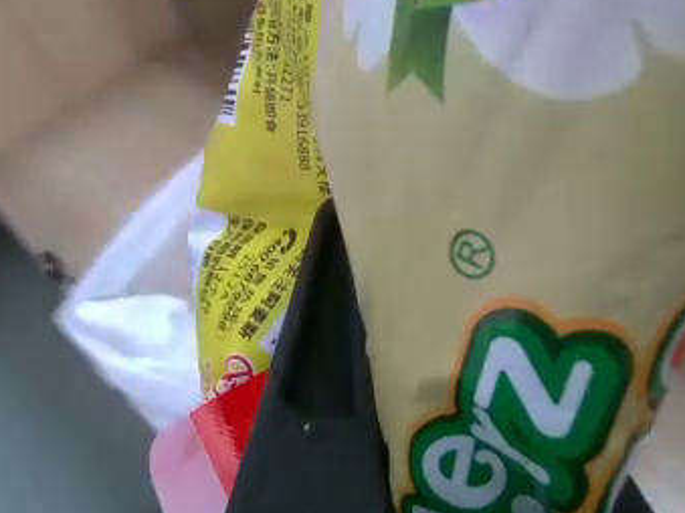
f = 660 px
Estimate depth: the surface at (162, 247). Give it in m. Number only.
0.52
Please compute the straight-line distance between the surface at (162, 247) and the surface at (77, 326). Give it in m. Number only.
0.09
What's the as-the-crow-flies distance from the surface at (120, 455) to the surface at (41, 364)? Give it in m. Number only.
0.34
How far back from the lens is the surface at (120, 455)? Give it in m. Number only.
1.29
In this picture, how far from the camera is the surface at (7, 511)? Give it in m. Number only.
1.27
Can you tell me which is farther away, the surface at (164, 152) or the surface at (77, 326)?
surface at (164, 152)
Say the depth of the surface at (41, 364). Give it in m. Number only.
1.48
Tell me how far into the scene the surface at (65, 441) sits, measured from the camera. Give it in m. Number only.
1.34
